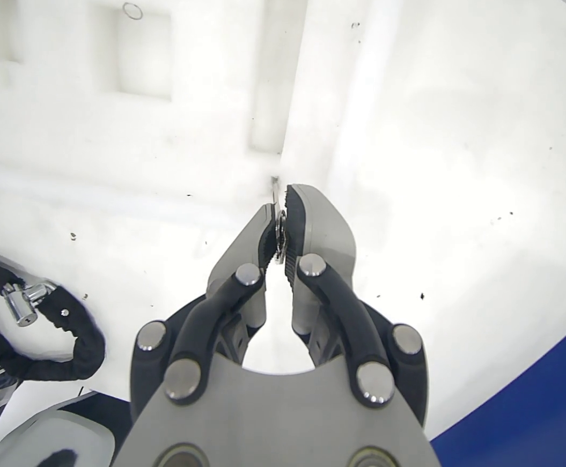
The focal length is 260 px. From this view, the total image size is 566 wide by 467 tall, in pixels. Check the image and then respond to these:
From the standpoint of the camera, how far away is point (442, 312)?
268mm

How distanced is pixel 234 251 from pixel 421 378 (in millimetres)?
70

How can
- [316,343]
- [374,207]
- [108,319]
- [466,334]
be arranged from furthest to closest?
[108,319], [466,334], [374,207], [316,343]

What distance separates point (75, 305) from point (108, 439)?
1.067 ft

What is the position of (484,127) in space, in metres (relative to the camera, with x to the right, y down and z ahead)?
(0.148, -0.076, 0.171)

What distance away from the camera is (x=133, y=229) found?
242mm

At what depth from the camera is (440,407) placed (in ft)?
1.181

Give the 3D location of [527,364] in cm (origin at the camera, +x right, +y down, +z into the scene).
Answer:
(30.3, 16.5, 30.5)

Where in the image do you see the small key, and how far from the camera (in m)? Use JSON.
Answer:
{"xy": [275, 194], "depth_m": 0.177}

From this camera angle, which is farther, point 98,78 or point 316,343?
point 98,78

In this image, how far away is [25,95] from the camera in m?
0.153

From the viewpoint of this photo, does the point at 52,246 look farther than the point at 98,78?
Yes

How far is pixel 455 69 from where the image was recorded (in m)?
0.152

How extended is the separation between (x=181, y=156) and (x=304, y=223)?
113 millimetres

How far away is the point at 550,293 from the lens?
245 mm

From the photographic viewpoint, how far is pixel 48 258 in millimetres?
268

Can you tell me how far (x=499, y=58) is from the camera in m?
0.145

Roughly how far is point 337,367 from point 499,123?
0.687 feet
